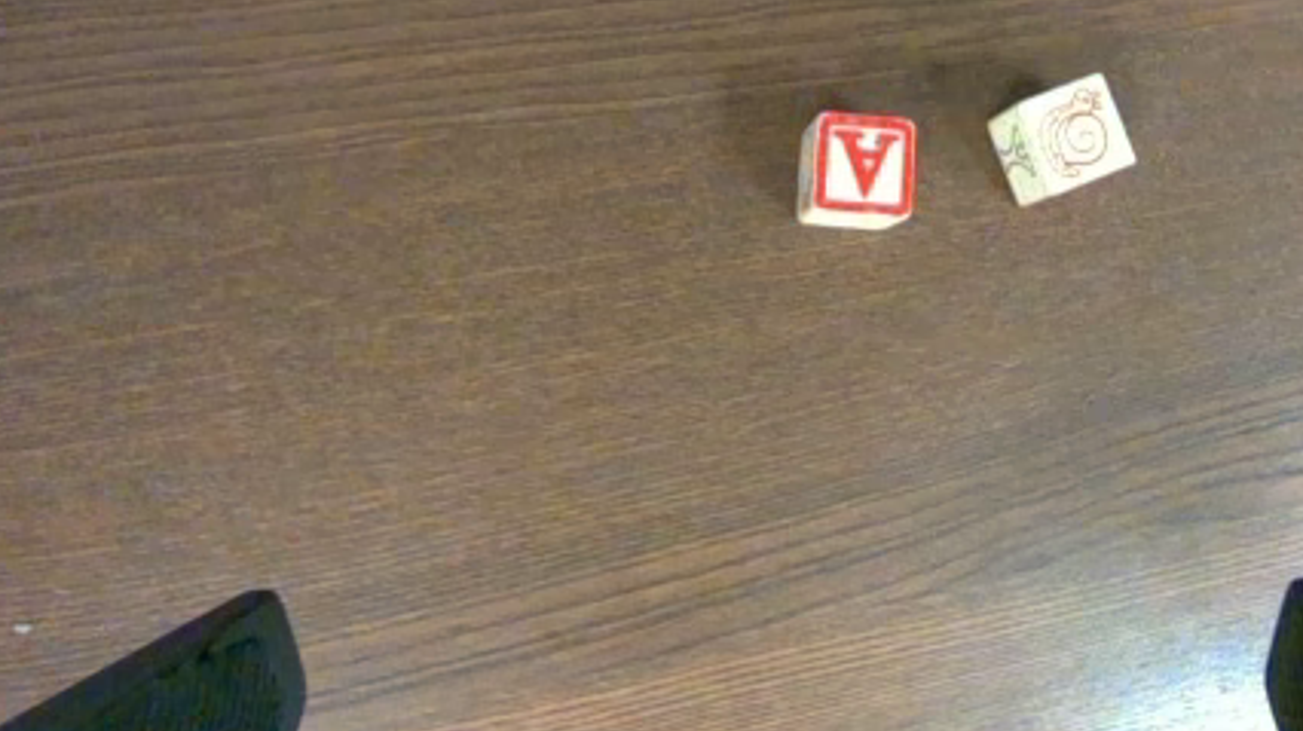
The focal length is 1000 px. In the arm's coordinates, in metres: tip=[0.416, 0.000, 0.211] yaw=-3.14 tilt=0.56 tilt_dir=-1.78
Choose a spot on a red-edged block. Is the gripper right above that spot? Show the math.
Red-edged block: pixel (861, 148)
Spot straight below the gripper: (696, 457)
Error right in the image ≈ 0.045 m
Error up in the image ≈ 0.093 m
Image right, in the arm's axes = (cos(yaw), sin(yaw)) = (cos(-3.14), sin(-3.14)) = (-1.000, -0.002)
Image up, in the arm's axes = (-sin(yaw), cos(yaw)) = (0.002, -1.000)
Move = error right · image right + error up · image up = 0.045 · (-1.000, -0.002) + 0.093 · (0.002, -1.000) = (-0.045, -0.093) m
Goal = tip + move = (0.416, 0.000) + (-0.045, -0.093) = (0.371, -0.093) m
Length of the move = √((-0.045)² + (-0.093)²) = 0.103 m
Lined up (within 0.02 m)? 0.103 ≥ 0.02, so no
